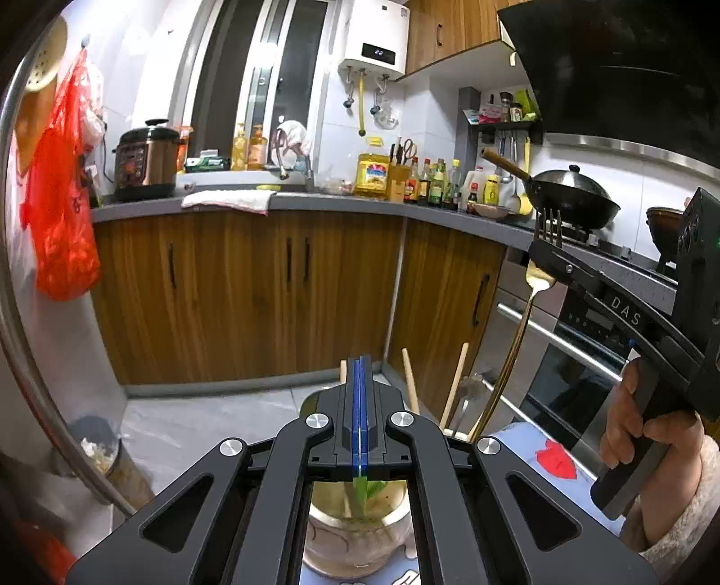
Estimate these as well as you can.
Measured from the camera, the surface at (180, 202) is 67.4 centimeters away.
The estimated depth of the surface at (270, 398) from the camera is 107.4 centimeters.
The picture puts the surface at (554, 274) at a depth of 15.7 centimeters.
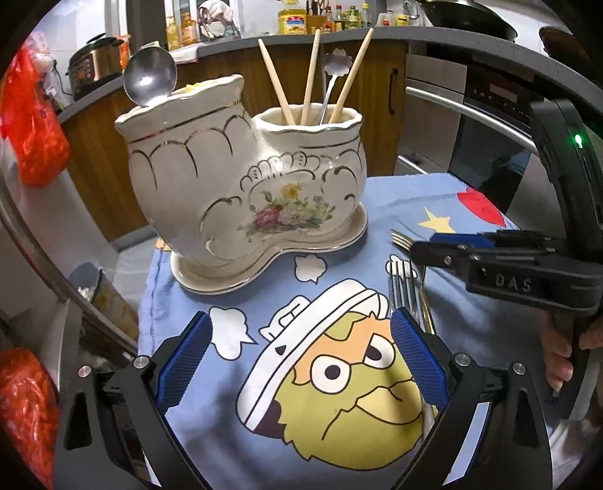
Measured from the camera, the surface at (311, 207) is 15.8 centimeters away.
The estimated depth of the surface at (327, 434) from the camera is 11.0 centimeters.
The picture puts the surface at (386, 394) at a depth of 12.4 centimeters.
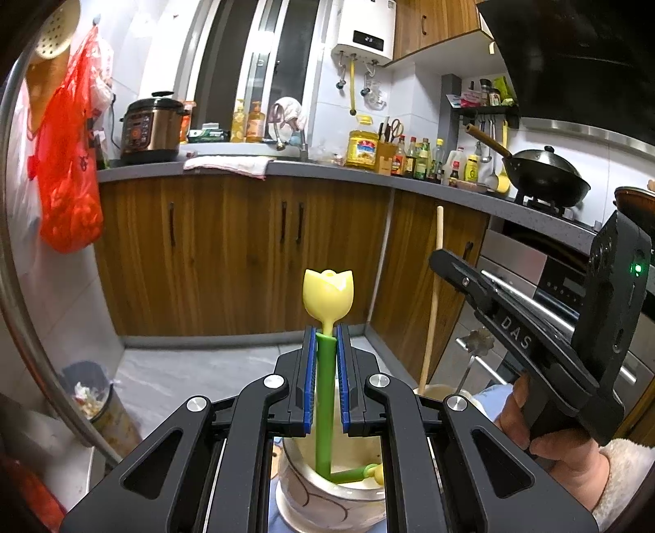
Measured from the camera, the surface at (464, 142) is 115.9 centimeters away.
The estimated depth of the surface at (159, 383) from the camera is 77.1 centimeters.
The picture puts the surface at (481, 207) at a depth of 55.5 centimeters.
